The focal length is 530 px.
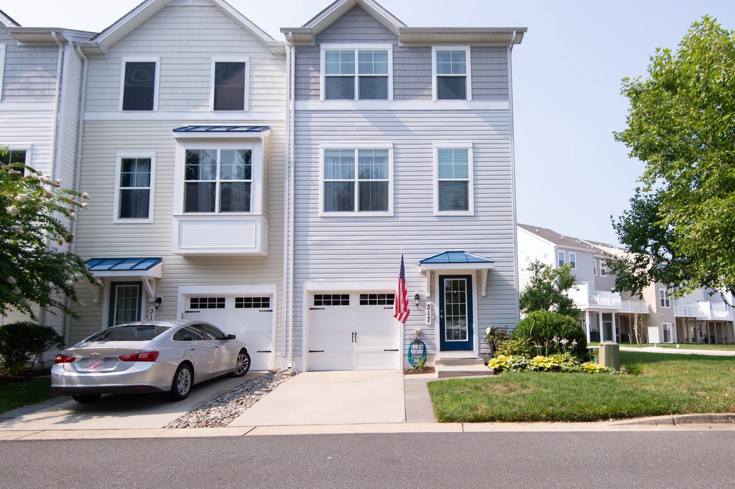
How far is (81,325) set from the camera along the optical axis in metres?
15.2

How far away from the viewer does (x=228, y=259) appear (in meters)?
15.3

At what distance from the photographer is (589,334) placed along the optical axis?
41036mm

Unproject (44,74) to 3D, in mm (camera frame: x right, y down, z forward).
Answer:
(-9089, -4787, 16560)

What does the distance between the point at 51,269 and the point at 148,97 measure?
22.5 feet

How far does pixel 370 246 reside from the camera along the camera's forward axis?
587 inches

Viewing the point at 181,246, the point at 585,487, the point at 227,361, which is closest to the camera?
the point at 585,487

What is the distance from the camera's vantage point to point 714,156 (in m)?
10.3

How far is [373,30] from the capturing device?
16.1m

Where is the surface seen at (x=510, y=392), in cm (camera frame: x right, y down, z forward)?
(251, 259, 889)

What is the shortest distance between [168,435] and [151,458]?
4.73 ft

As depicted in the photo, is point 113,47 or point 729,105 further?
point 113,47

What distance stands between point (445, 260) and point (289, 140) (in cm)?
561

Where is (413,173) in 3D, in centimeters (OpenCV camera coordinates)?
(134, -200, 1516)

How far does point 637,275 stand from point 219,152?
13.8 m

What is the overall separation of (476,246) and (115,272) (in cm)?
962

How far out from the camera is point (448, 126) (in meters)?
15.3

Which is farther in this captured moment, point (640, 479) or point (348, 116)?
point (348, 116)

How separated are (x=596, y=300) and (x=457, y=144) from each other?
29.6m

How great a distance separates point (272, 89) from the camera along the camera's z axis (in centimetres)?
1634

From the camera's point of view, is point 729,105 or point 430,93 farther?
point 430,93

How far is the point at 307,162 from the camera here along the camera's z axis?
1550 centimetres

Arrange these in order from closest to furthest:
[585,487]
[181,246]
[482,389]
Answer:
[585,487] → [482,389] → [181,246]
